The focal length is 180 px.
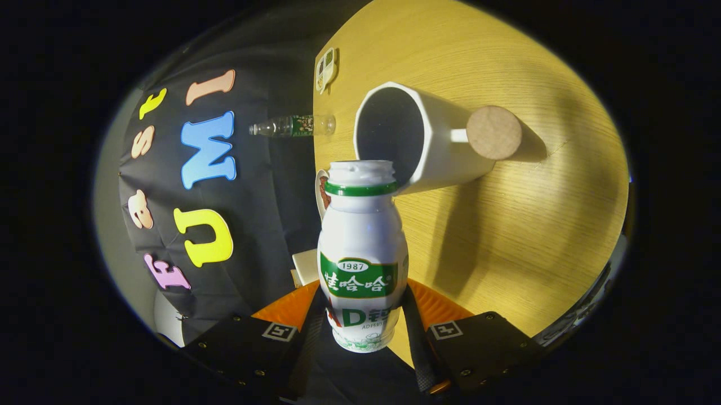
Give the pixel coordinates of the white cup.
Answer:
(419, 143)

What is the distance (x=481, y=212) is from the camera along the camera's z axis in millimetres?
144

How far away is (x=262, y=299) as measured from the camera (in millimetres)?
726

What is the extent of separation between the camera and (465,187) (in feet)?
0.504

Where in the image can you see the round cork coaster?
[494, 132]

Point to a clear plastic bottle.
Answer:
[293, 125]

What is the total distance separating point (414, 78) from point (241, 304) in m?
1.161

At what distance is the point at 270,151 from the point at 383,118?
68.3 centimetres

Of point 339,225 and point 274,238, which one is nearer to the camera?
point 339,225

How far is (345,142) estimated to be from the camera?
382 mm

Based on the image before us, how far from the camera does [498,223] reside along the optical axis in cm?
13.0

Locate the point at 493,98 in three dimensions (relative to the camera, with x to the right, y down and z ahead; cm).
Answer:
(10.7, -10.8, 9.8)

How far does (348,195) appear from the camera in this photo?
3.35 inches

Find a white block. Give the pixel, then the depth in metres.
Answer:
(307, 265), 0.473 metres

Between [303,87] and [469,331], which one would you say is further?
[303,87]

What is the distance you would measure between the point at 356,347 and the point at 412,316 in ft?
0.230

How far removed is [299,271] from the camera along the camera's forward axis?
0.449m

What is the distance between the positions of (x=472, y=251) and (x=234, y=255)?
86.9 cm

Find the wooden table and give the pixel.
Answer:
(524, 236)

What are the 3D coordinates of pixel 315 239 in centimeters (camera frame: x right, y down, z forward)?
(-23.4, 15.3, 80.1)

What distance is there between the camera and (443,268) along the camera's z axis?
0.642 ft

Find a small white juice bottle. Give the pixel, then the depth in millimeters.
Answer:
[362,247], 88 millimeters

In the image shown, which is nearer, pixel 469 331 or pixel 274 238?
pixel 469 331
